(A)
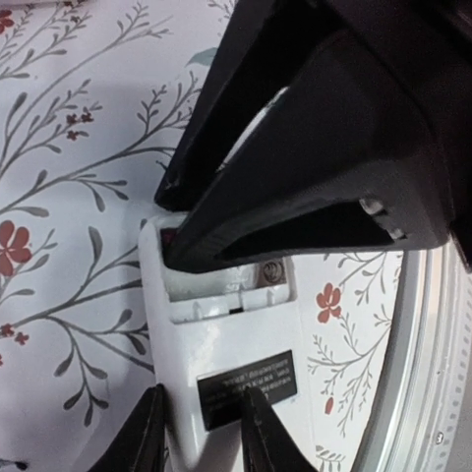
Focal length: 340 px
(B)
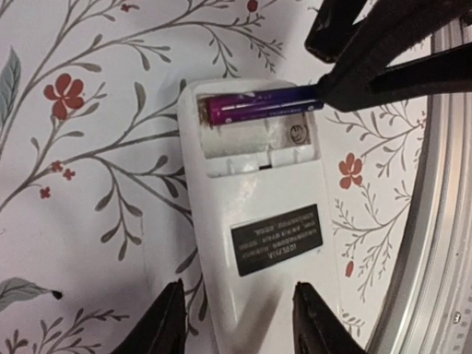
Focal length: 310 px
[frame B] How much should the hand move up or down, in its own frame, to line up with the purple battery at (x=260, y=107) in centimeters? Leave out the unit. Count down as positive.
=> -5
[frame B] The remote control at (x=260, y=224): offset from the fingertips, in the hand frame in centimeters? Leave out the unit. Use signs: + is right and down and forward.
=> (1, -2, 2)
